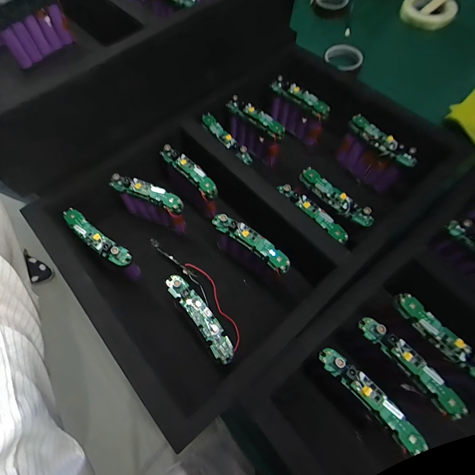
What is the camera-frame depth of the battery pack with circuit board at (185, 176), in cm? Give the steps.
Opposite edges: (159, 153), (216, 210)
Actual span parallel to the image plane ≈ 13.1 cm
Span in pixels = √((216 − 159)² + (210 − 153)²) = 81 px
Focal length ≈ 280 px
Depth = focal length × actual span ÷ span in pixels = 280 × 13.1 ÷ 81 = 45.3 cm
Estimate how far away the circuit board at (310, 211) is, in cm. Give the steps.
Opposite edges: (282, 185), (347, 240)
Actual span parallel to the image plane ≈ 11.8 cm
Span in pixels = √((347 − 282)² + (240 − 185)²) = 85 px
Depth = focal length × actual span ÷ span in pixels = 280 × 11.8 ÷ 85 = 38.9 cm
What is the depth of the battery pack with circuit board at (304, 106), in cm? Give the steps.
Opposite edges: (271, 83), (325, 120)
Actual span parallel to the image plane ≈ 12.1 cm
Span in pixels = √((325 − 271)² + (120 − 83)²) = 65 px
Depth = focal length × actual span ÷ span in pixels = 280 × 12.1 ÷ 65 = 52.1 cm
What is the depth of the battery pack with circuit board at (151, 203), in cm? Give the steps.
Opposite edges: (109, 185), (182, 214)
Actual span parallel to the image plane ≈ 12.5 cm
Span in pixels = √((182 − 109)² + (214 − 185)²) = 79 px
Depth = focal length × actual span ÷ span in pixels = 280 × 12.5 ÷ 79 = 44.3 cm
